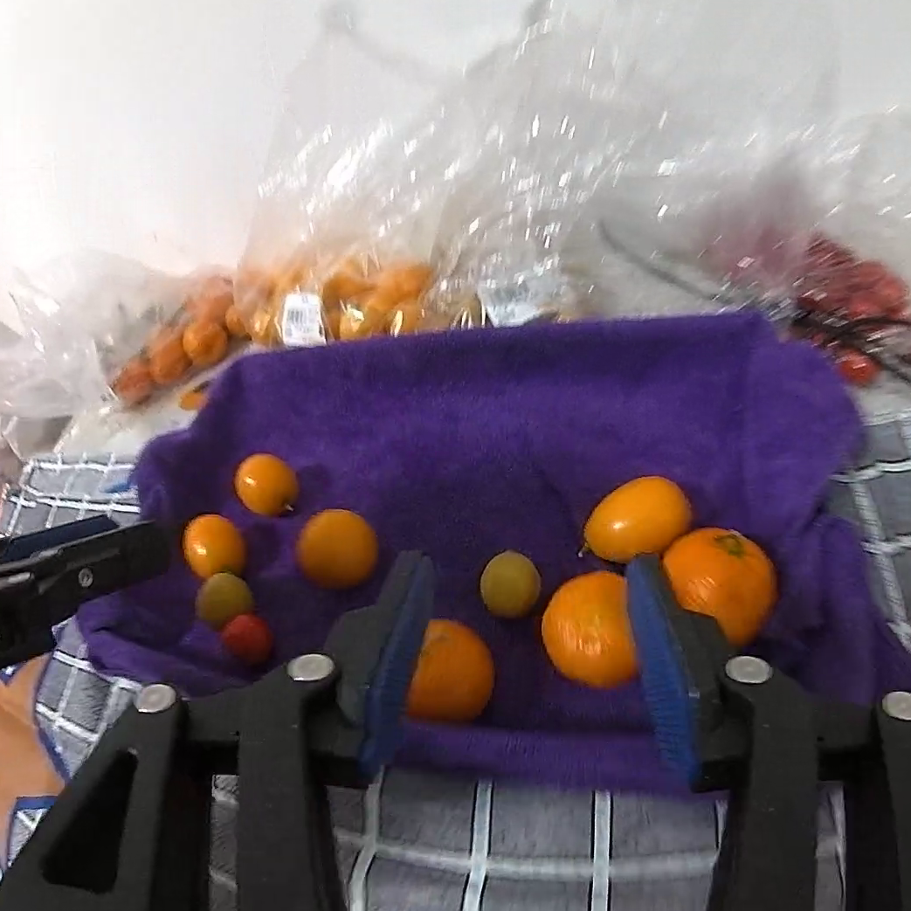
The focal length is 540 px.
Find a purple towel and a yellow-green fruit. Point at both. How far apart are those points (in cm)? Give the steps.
Purple towel: at (519, 404), depth ≈ 28.6 cm
Yellow-green fruit: at (509, 581), depth ≈ 19.7 cm
Difference across the image ≈ 7.0 cm
Depth difference = 28.6 - 19.7 = 8.9 cm
Straight-line distance = √(difference across the image² + depth difference²) = √(7.0² + 8.9²) = 11.3 cm
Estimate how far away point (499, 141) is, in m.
0.280
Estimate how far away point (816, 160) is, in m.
0.296
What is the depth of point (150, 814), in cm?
4.1
